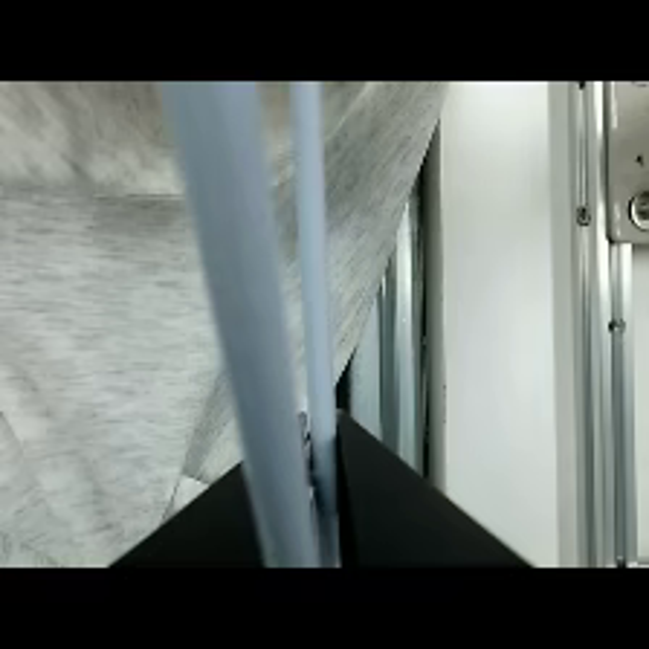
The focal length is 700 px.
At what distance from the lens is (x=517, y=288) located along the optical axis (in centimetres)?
32.8

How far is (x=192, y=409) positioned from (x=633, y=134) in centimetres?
24.6

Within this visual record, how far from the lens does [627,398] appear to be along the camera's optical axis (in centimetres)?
34.3

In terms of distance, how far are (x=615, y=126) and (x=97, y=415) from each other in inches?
10.76

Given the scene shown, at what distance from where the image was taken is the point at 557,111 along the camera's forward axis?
1.087ft

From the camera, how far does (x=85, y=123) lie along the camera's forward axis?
0.843 ft

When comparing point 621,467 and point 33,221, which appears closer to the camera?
point 33,221

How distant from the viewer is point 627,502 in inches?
13.51

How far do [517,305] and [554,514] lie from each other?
103 millimetres

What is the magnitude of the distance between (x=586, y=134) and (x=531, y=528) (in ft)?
0.628

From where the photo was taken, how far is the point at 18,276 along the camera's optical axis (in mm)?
248

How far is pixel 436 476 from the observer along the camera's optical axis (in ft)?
1.049

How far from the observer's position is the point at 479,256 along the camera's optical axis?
1.056ft

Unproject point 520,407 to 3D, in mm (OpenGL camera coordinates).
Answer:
(103, -34, -330)

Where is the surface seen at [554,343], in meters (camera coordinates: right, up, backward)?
(0.121, -0.003, -0.334)

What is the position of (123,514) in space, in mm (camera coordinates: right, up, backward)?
(-69, -68, -267)

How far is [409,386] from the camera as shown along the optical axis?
0.313 metres

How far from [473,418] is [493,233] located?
8.7 centimetres

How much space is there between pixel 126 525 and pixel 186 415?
0.048 meters
